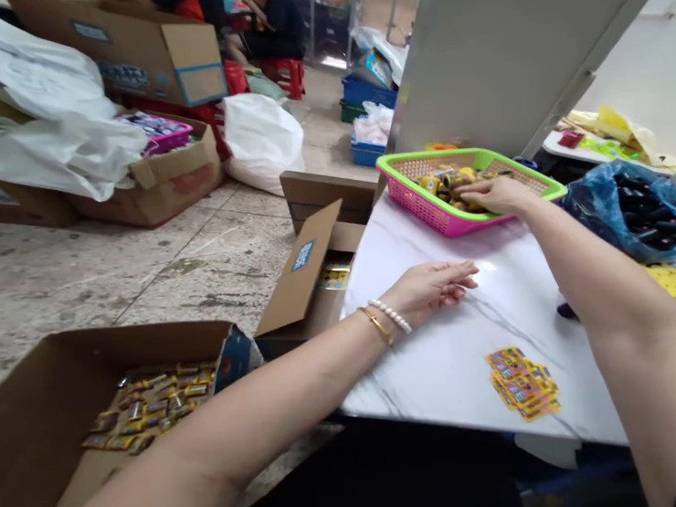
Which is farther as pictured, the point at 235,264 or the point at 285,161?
the point at 285,161

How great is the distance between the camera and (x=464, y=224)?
1.454 feet

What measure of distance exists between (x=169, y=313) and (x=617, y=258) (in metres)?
1.315

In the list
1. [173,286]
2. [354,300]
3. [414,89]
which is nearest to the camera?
[354,300]

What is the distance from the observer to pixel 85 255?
1435 millimetres

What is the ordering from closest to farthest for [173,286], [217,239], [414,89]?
1. [414,89]
2. [173,286]
3. [217,239]

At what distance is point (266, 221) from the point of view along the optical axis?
5.049ft

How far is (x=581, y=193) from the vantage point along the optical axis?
50.4 centimetres

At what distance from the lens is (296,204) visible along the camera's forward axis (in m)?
1.144

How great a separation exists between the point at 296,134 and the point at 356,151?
379 mm

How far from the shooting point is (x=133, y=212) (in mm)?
1440

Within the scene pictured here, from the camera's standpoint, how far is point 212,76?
149.1 cm

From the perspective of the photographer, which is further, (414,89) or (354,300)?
(414,89)

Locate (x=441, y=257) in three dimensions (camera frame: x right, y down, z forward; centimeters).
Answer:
(17.0, 0.9, 46.4)

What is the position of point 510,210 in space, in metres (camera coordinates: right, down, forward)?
(0.231, -0.077, 0.356)

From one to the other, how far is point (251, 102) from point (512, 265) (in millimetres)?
1754

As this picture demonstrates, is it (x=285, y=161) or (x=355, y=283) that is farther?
(x=285, y=161)

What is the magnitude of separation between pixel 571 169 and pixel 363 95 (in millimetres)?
1775

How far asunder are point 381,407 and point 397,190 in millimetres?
431

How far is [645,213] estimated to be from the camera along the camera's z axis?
45.9 cm

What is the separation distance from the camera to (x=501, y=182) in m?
0.377

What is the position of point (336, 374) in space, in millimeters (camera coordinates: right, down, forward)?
(1, 144, 279)

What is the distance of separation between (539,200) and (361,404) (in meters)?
0.365
